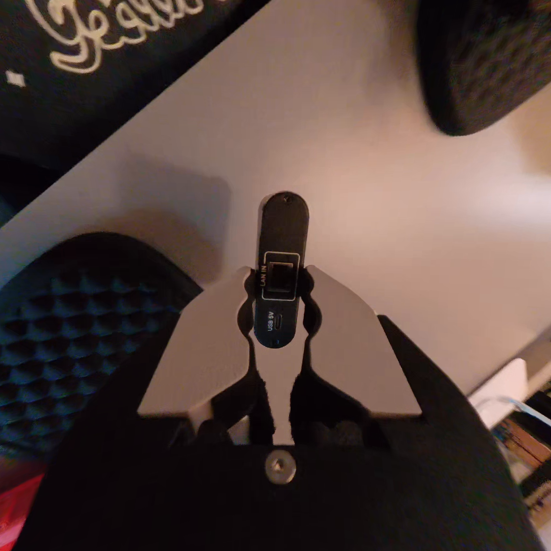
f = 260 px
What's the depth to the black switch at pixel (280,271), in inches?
5.2
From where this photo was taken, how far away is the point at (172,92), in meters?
0.156
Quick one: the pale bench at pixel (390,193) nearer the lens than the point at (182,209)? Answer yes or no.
No.
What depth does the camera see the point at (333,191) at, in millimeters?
215
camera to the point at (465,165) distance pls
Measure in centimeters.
25.0
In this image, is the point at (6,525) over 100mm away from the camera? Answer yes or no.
Yes.
